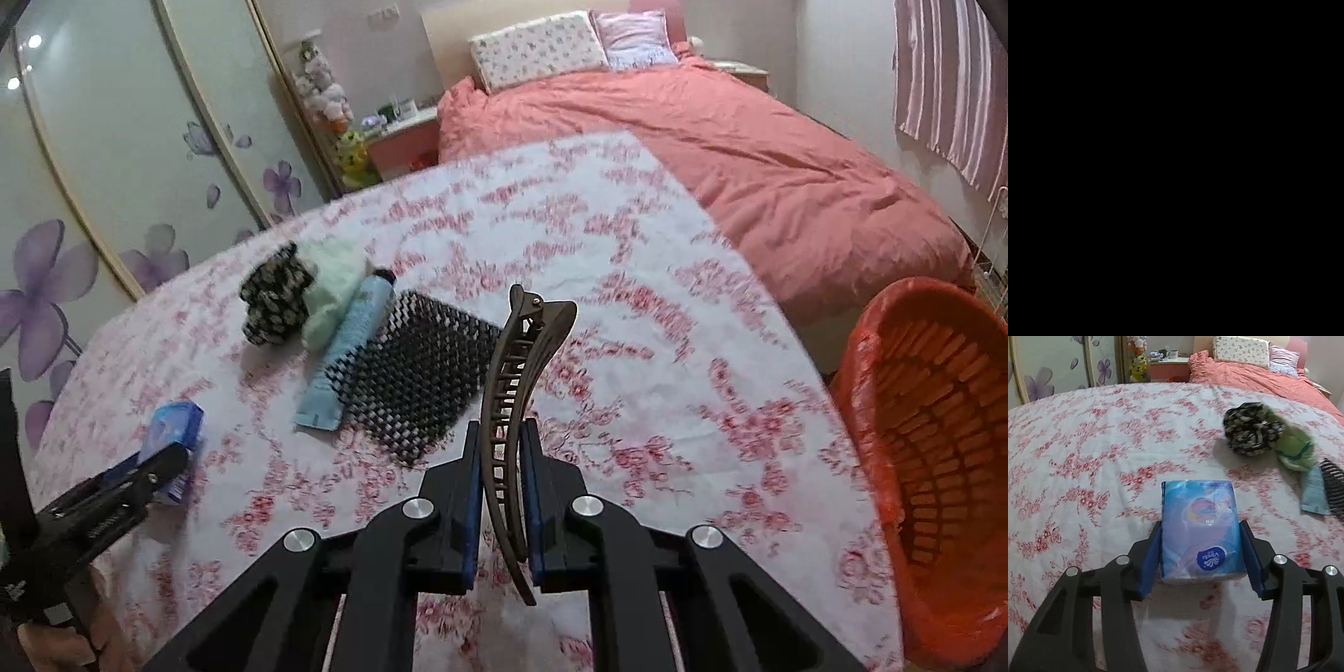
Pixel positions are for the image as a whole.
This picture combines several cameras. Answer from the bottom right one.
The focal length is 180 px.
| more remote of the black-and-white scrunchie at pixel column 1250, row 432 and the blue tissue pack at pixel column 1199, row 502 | The black-and-white scrunchie |
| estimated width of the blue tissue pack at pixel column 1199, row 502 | 48 millimetres |
